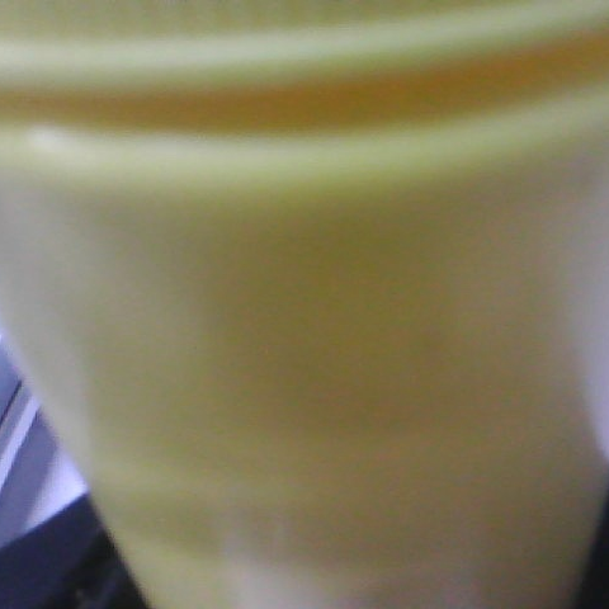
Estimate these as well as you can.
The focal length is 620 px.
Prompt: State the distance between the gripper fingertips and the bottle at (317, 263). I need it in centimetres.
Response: Around 6.0 cm, I'd say.

